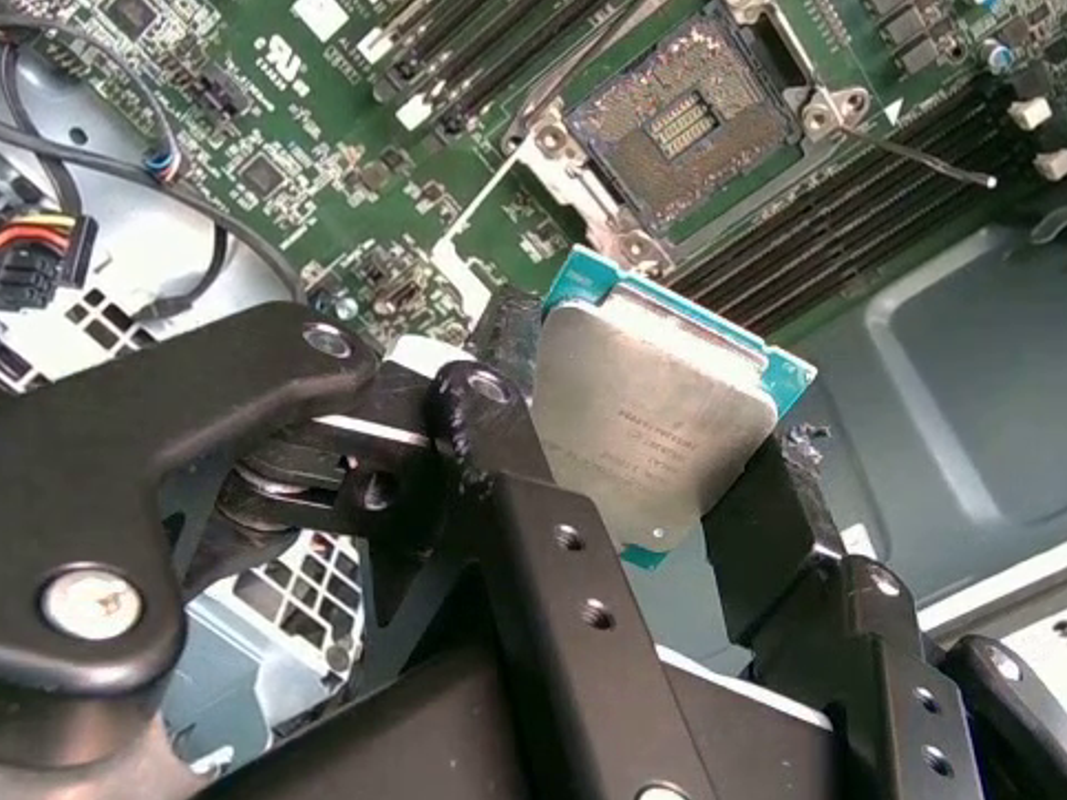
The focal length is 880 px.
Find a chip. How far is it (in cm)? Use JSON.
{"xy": [690, 118], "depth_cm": 27.8}
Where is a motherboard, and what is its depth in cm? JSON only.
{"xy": [436, 107], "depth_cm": 27.4}
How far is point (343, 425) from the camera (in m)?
0.106
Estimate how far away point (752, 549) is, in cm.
13.9
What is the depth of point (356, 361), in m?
0.106
